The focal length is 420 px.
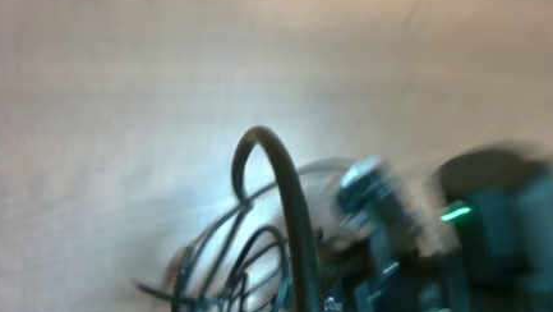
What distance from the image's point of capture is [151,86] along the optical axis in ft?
1.41

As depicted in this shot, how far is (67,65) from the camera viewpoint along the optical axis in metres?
0.42

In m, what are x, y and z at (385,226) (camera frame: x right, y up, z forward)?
(0.080, -0.052, 0.296)

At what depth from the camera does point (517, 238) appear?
7.92 inches

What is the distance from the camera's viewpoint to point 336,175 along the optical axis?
1.460 feet

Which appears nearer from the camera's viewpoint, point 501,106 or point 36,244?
point 36,244

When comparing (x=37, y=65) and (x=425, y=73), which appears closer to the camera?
(x=37, y=65)

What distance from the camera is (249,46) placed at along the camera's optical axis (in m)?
0.47

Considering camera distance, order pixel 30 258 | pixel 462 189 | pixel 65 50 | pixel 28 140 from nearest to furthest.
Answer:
pixel 462 189 < pixel 30 258 < pixel 28 140 < pixel 65 50

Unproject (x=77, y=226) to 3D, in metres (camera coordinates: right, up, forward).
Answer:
(-0.173, -0.063, 0.379)

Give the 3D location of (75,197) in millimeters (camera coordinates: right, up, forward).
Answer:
(-176, -38, 385)

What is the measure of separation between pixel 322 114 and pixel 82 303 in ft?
0.96

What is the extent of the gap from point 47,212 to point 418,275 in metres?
0.31

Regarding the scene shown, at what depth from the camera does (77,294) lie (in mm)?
364

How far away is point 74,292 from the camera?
364 millimetres

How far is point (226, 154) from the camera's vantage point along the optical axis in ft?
1.40

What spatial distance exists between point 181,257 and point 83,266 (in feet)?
0.27

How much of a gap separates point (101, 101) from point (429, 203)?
360mm

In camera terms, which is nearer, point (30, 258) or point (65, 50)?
point (30, 258)

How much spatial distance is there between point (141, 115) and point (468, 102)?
1.270 feet

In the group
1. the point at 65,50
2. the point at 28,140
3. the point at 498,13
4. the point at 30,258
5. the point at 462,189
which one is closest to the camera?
the point at 462,189

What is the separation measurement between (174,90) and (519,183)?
33.3 cm

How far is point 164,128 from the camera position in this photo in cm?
41.9
